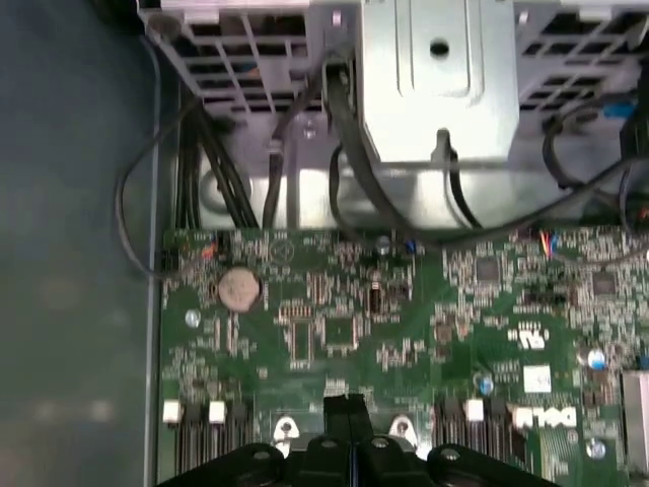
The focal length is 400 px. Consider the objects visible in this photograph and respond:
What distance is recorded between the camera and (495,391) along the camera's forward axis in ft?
0.620

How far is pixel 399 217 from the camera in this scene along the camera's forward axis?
152 mm

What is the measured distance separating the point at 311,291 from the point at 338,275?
0.015 metres

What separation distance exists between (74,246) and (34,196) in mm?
24

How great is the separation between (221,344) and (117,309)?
5.3 centimetres

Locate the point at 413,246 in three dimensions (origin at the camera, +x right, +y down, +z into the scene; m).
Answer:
(0.044, -0.001, 0.195)

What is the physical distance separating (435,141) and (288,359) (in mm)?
125

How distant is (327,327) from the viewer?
198 mm

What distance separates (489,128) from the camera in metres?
0.122

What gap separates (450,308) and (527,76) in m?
0.111

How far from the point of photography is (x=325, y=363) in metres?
0.196

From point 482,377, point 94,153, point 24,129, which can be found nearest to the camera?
point 24,129

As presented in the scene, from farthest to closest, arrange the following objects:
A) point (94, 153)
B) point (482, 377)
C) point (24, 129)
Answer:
point (482, 377) > point (94, 153) > point (24, 129)

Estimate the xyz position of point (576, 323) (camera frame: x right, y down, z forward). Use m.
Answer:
(0.125, 0.037, 0.197)

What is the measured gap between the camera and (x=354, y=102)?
13.9 centimetres

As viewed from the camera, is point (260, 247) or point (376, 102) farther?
point (260, 247)

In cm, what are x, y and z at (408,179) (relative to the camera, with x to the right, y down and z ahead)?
(4.6, -3.7, 21.8)

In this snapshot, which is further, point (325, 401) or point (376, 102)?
point (325, 401)

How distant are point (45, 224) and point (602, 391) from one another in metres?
0.245

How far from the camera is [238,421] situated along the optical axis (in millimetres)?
181

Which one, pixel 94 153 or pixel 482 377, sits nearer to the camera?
pixel 94 153

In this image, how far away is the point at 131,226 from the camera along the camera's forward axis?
177mm

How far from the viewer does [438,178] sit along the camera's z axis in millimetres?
217
